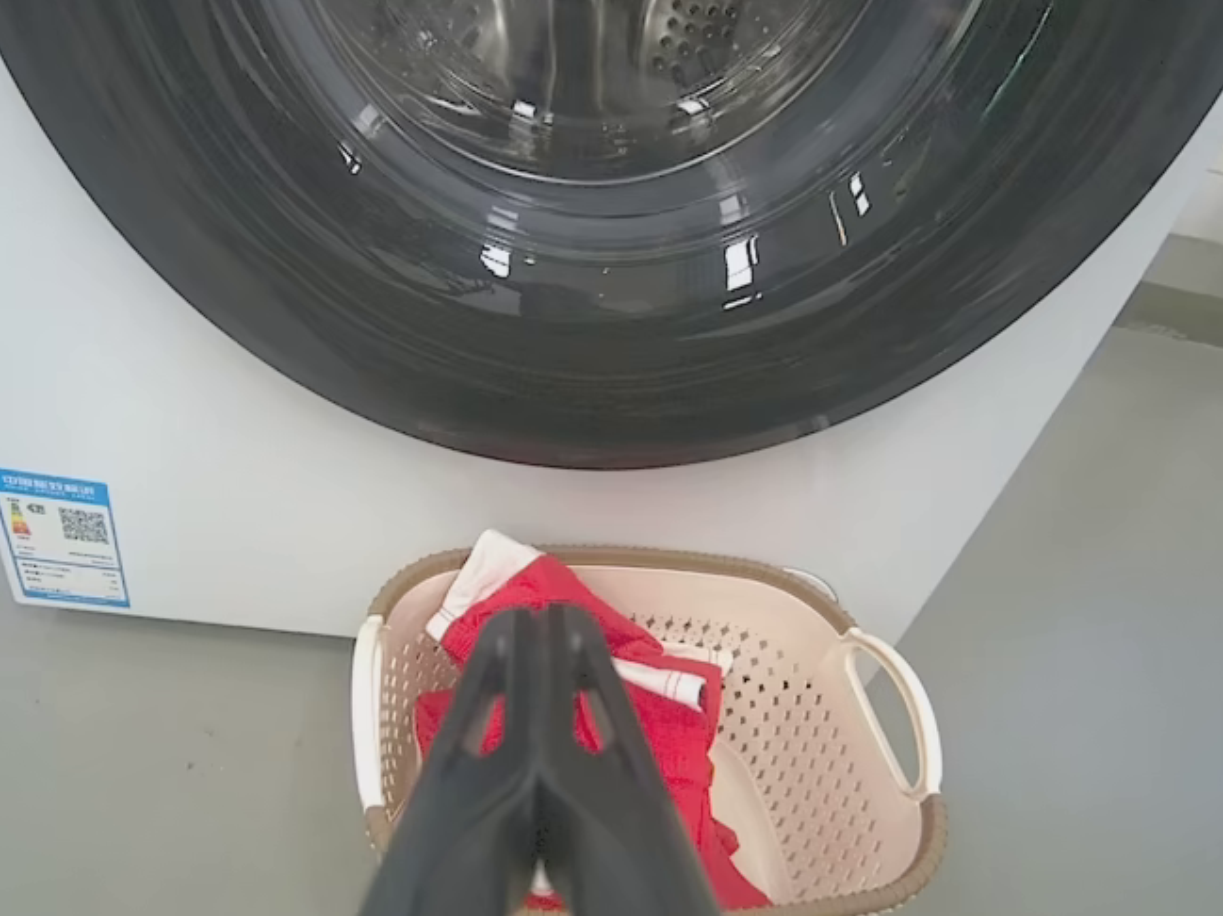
To grasp the blue label sticker, what opening width is needed? Round it.
0.07 m

Please tell me whether the white washing machine or the cream perforated basket is farther from the camera.
The cream perforated basket

